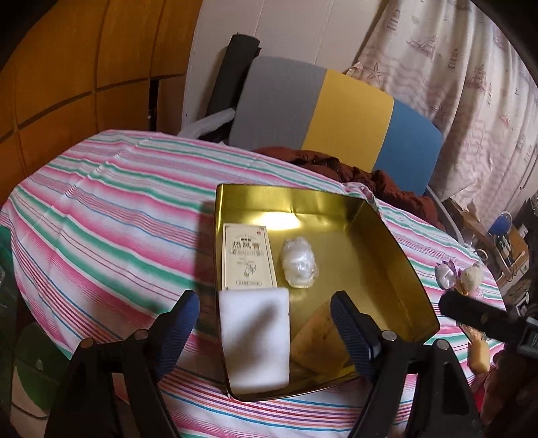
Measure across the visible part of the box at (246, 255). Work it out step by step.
Physical span ≈ 4.9 cm
Edges: (221, 256), (270, 255)
Span in pixels = √((270 − 221)² + (256 − 255)²) = 49 px
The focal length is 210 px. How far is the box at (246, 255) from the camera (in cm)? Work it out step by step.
Depth = focal length × physical span / span in pixels = 210 × 4.9 / 49 = 21.0 cm
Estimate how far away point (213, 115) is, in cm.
78.5
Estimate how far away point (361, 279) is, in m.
0.28
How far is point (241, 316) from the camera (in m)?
0.15
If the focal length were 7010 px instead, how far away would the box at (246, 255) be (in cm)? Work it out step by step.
Depth = focal length × physical span / span in pixels = 7010 × 4.9 / 49 = 701.0 cm
